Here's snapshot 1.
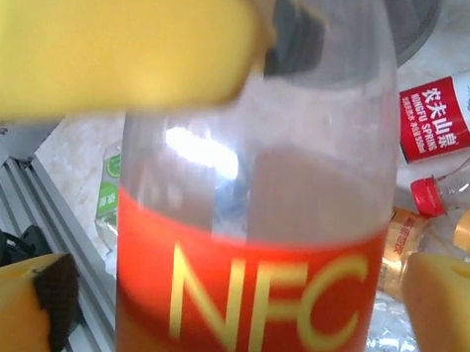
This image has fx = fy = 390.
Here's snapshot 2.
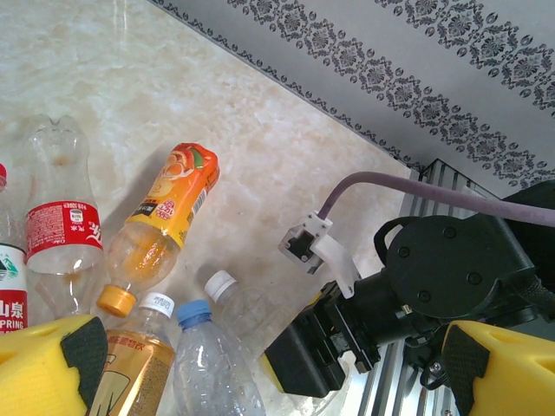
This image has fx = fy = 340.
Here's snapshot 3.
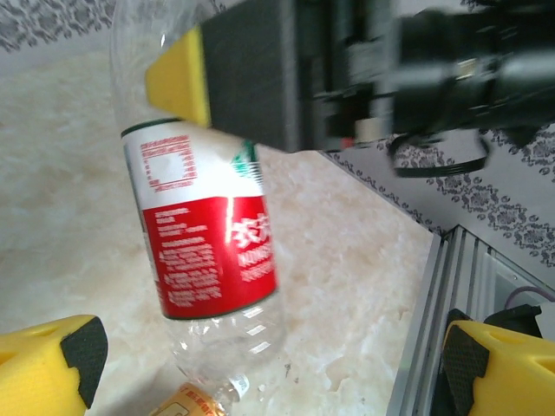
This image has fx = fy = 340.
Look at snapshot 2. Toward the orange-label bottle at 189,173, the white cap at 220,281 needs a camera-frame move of 38mm to the left, 113mm up and 22mm forward.
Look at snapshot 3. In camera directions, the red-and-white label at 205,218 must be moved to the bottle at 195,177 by 4mm to the left, 19mm up and 1mm back.
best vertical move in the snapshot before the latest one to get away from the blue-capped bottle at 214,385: up
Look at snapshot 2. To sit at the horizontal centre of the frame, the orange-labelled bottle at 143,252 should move right.
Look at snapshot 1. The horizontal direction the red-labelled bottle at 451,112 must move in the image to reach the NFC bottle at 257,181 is left.
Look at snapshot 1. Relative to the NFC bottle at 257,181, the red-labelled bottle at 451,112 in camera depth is farther.
